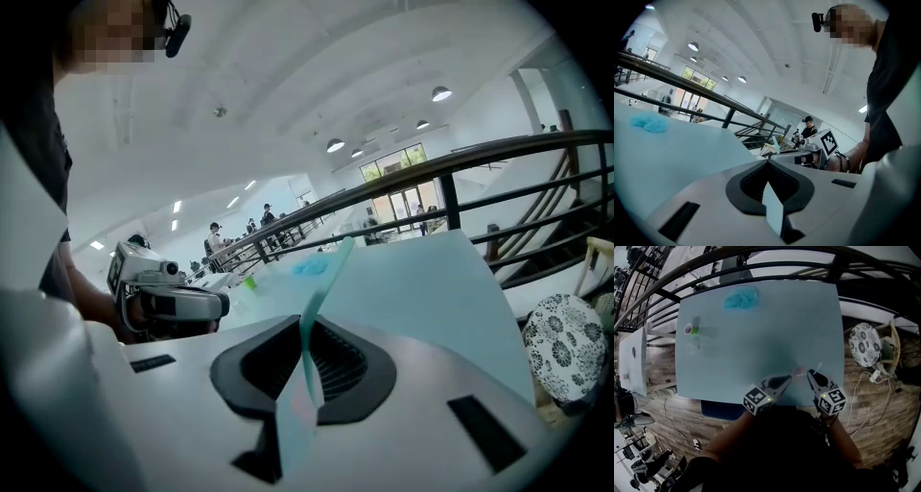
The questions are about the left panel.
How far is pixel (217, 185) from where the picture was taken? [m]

2.94 m

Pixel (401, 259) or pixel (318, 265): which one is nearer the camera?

Pixel (401, 259)

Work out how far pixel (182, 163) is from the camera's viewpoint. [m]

2.26 m

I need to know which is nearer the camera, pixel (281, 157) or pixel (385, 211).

Pixel (281, 157)

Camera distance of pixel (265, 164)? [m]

3.86 m

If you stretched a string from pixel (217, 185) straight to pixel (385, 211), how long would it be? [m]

7.75 m

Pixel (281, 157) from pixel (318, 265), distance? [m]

4.67 m

